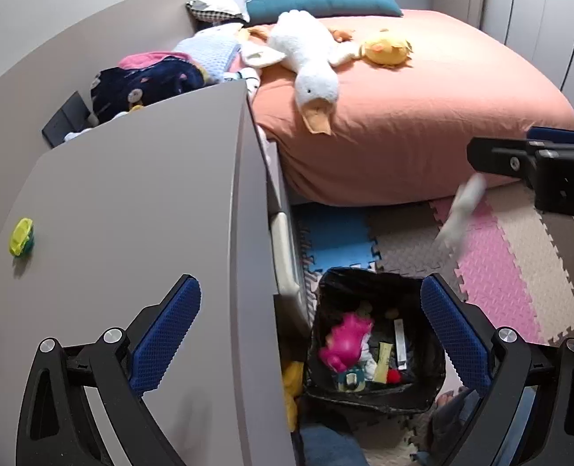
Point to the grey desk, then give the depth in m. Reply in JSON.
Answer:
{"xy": [143, 209], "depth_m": 0.232}

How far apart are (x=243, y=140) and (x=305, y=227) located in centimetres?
78.6

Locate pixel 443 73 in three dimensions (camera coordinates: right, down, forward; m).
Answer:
(0.609, -0.620, 0.806)

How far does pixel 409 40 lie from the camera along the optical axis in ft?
3.333

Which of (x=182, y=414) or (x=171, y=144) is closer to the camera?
(x=182, y=414)

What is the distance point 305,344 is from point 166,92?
78.8 centimetres

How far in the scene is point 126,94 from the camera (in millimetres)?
489

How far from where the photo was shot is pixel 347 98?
2.472 ft

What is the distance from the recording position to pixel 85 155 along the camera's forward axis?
12.66 inches

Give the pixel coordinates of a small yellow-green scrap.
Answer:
[21, 236]

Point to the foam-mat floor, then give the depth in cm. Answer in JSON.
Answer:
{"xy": [506, 279], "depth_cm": 77.8}

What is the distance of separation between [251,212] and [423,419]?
0.814m

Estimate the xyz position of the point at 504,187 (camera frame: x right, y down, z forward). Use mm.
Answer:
(1035, -195, 992)

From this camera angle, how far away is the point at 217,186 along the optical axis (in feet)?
0.757

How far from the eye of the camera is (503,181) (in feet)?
3.065

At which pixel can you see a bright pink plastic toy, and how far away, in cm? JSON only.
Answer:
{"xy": [345, 342], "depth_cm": 70.4}

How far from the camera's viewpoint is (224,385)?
143 mm

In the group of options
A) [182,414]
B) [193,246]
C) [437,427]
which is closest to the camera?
[182,414]

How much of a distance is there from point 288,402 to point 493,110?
1.177 m

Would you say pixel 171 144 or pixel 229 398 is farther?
pixel 171 144

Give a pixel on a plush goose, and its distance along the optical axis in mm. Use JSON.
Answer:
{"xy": [311, 68], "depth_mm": 722}

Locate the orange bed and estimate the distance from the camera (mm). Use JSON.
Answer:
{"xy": [422, 116], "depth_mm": 722}

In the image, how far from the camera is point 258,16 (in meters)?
1.336
